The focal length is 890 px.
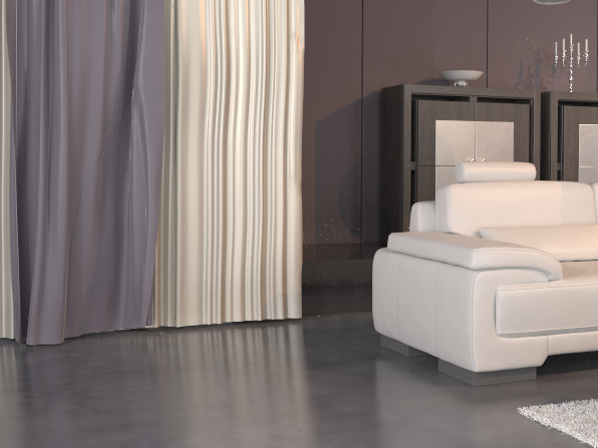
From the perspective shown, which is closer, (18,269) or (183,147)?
(18,269)

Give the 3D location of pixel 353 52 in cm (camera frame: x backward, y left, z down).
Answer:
(-606, -37, -118)

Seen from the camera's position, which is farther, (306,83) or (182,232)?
(306,83)

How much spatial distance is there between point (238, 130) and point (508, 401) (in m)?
2.16

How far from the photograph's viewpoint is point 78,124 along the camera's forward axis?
13.8 ft

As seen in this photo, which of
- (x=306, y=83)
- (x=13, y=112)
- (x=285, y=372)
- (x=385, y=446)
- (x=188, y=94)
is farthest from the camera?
(x=306, y=83)

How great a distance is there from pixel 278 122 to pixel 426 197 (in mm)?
1537

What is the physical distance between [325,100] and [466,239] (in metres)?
2.68

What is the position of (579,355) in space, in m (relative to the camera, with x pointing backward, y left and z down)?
(-3.87, -1.24, 0.58)

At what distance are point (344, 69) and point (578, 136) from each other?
176 cm

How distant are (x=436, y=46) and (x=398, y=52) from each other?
1.01 ft

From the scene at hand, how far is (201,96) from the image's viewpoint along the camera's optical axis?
4.56m

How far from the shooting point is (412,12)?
6185 mm

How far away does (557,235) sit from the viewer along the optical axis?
3992mm

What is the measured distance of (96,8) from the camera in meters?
4.22

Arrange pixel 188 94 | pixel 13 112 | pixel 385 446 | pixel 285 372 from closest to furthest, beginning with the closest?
1. pixel 385 446
2. pixel 285 372
3. pixel 13 112
4. pixel 188 94

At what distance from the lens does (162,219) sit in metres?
4.56

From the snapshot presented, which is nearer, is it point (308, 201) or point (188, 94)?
point (188, 94)

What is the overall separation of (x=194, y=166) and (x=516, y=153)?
253 centimetres

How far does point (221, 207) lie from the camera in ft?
15.1

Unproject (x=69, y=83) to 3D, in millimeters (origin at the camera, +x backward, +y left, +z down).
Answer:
(-4188, 1054, -650)

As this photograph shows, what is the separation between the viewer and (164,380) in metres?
3.52

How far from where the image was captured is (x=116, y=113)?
14.3 ft
